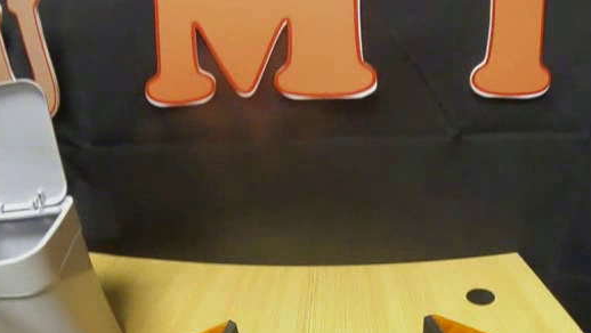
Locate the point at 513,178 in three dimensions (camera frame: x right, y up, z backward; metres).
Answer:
(0.491, -0.030, -0.733)

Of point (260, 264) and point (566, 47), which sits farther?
point (260, 264)

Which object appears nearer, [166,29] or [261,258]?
[166,29]

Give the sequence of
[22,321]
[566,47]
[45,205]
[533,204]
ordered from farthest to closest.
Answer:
[533,204] > [566,47] > [45,205] > [22,321]

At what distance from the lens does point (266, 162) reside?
733 mm

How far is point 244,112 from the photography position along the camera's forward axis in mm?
688

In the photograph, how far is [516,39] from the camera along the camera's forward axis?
60.2 centimetres

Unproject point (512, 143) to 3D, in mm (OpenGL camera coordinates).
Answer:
(464, 58, -698)

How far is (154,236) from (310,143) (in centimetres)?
46.0

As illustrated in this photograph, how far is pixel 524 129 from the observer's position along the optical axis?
683 mm

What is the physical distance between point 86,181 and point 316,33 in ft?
2.08

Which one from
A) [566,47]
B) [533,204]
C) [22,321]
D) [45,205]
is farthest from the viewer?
[533,204]

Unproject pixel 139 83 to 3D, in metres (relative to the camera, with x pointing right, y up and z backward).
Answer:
(-0.308, 0.184, -0.670)

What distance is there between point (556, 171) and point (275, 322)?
0.74 meters

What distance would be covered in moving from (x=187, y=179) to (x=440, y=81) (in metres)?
0.56

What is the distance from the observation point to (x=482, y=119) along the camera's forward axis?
2.229 ft

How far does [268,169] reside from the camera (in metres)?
0.74

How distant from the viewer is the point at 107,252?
877 millimetres

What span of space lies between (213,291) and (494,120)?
2.409 feet

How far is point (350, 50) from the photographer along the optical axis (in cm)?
63.3

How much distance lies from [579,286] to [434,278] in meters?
0.60

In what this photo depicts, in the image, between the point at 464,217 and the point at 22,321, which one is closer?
the point at 22,321

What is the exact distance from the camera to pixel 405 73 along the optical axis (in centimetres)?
64.9
